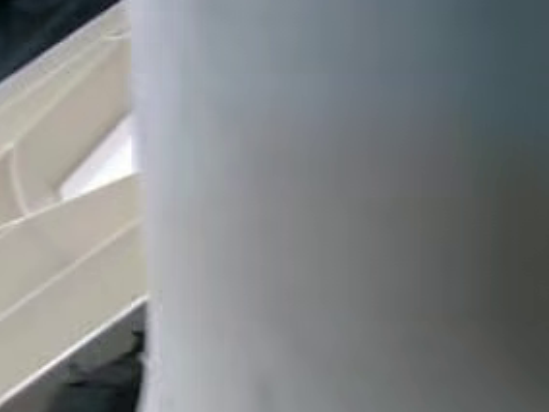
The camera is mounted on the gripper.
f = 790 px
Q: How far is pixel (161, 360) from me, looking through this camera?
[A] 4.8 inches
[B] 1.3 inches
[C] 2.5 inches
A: [C] 2.5 inches
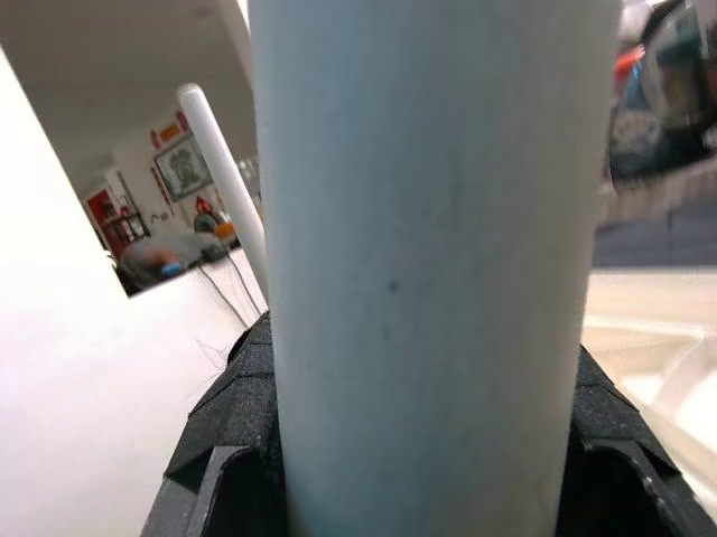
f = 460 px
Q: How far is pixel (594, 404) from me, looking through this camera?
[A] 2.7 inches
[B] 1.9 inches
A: [A] 2.7 inches
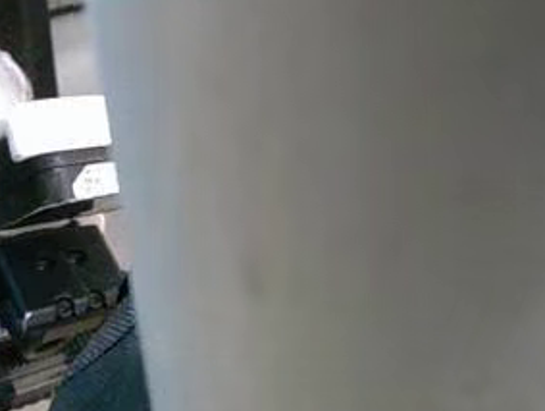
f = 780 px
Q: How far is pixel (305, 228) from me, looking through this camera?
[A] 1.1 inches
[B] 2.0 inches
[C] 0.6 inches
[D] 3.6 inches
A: [B] 2.0 inches
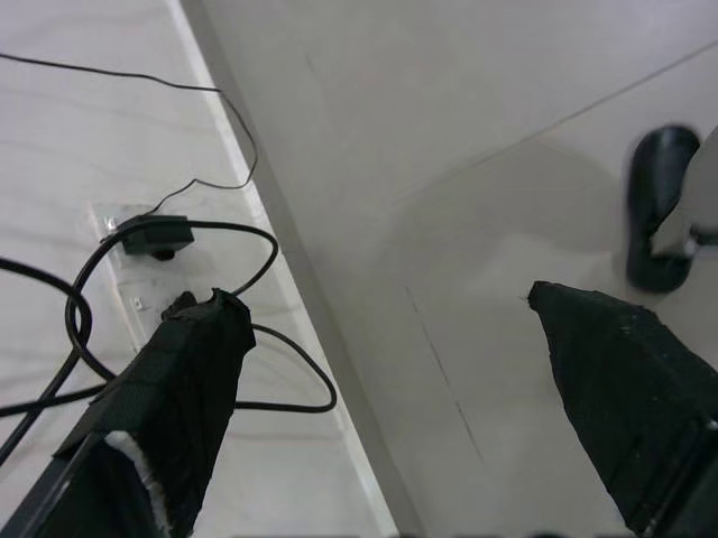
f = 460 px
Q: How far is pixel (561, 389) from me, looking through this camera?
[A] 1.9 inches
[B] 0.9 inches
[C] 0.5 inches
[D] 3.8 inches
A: [D] 3.8 inches
